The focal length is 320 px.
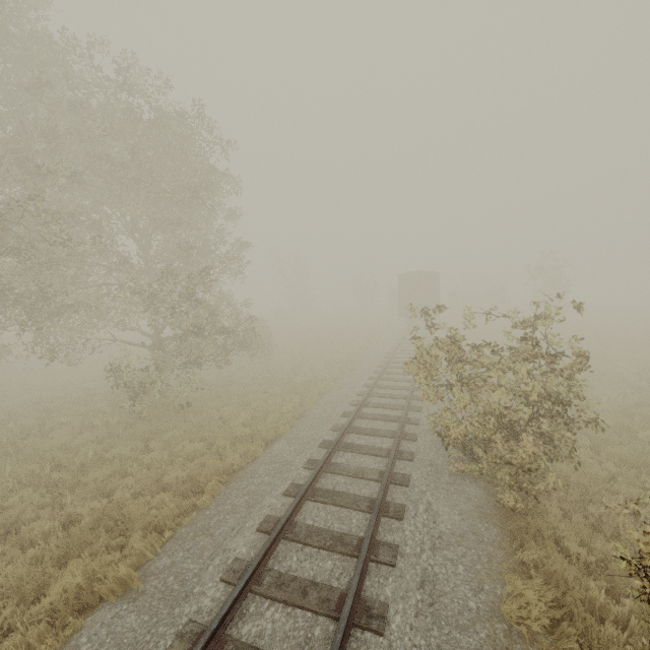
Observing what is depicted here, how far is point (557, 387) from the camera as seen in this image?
6133mm

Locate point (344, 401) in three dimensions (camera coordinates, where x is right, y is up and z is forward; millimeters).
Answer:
(741, -2870, 12164)

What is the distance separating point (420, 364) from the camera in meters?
7.58

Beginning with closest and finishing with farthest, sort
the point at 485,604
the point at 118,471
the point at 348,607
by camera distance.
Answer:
the point at 348,607 → the point at 485,604 → the point at 118,471

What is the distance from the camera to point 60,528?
6.42 m

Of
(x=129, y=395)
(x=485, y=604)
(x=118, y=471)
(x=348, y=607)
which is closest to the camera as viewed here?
(x=348, y=607)

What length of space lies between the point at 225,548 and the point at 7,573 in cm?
389

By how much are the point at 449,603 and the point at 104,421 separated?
468 inches

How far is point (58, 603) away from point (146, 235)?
12333mm

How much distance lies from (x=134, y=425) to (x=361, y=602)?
10.3 m

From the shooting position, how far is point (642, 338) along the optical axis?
21.8 metres

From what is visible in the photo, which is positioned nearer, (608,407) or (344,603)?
(344,603)

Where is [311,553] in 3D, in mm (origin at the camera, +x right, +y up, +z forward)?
(-228, -3790, 5402)

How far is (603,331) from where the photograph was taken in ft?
81.4

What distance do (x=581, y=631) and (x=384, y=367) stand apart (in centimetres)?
1142

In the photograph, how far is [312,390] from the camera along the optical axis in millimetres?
14438

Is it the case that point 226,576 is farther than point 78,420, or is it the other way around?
point 78,420

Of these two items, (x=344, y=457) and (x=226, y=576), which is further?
(x=344, y=457)

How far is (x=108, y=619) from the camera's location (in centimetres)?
461
